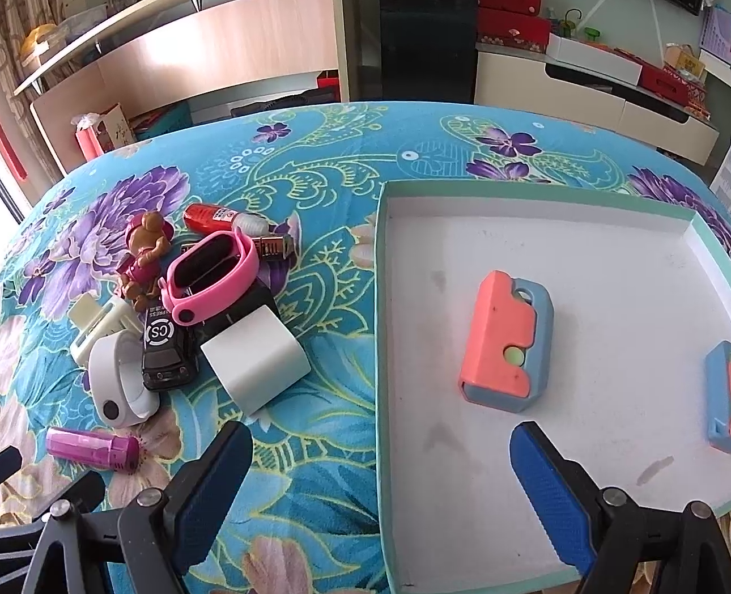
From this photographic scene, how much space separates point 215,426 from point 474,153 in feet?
0.985

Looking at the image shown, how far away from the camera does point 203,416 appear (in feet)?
0.534

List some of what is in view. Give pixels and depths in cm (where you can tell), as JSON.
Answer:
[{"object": "tray", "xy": [645, 300], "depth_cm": 18.2}, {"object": "white charger", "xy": [255, 365], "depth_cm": 15.3}, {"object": "toy car", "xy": [168, 351], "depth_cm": 15.8}, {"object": "pink watch", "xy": [213, 275]}]

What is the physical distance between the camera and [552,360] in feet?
0.540

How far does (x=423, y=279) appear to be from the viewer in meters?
0.206

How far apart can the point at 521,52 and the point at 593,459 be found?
4.679ft

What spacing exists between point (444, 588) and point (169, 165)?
451 millimetres

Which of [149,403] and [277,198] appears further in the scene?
[277,198]

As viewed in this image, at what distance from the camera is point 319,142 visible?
319 mm

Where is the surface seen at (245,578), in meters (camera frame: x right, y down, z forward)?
(-0.056, 0.123, 0.110)

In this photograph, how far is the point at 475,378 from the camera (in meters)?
0.142

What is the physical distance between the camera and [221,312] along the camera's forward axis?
0.557 ft

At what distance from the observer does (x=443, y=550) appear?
0.379 ft

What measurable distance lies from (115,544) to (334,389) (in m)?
0.127

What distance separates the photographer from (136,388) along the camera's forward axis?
16.5 centimetres

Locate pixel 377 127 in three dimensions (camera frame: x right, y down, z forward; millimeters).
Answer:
(11, -175, 329)

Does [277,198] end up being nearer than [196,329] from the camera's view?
No

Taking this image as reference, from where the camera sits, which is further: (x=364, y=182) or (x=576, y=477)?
(x=364, y=182)
